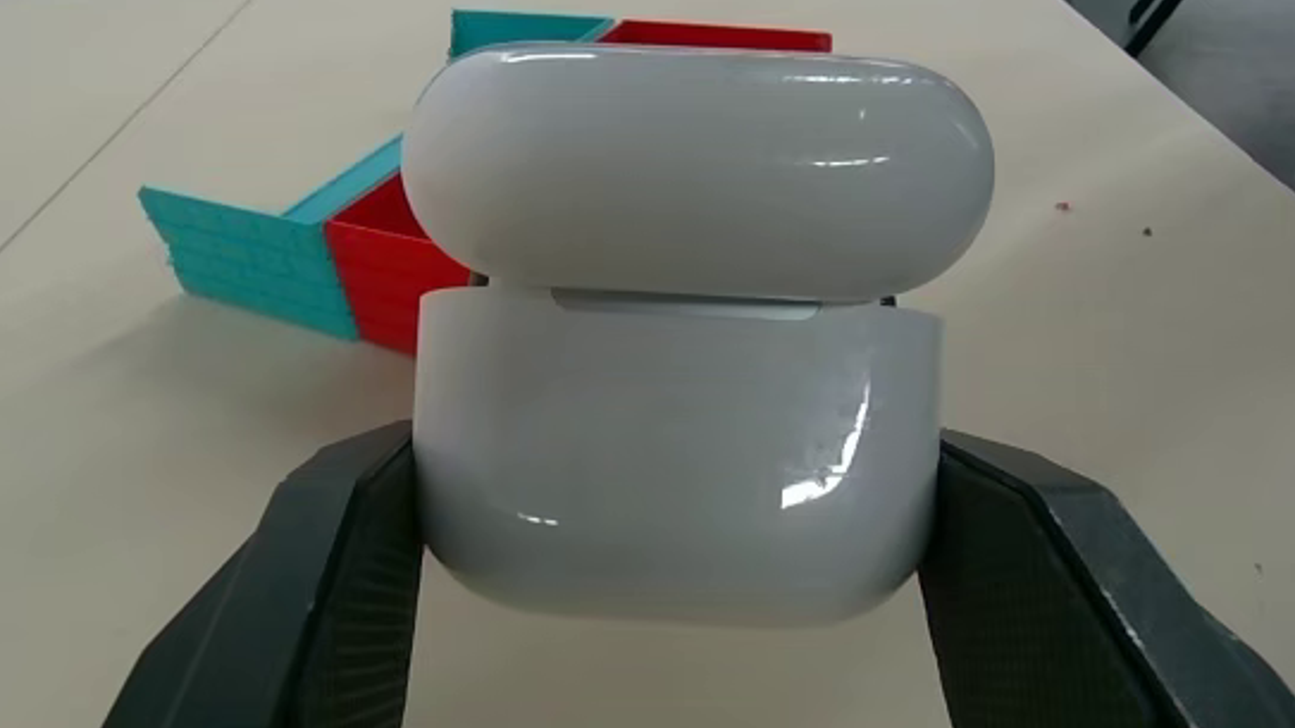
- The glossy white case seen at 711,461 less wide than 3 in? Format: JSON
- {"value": true}
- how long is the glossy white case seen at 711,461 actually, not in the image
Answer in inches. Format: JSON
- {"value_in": 2.0}
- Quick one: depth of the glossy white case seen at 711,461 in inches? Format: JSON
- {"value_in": 3.4}
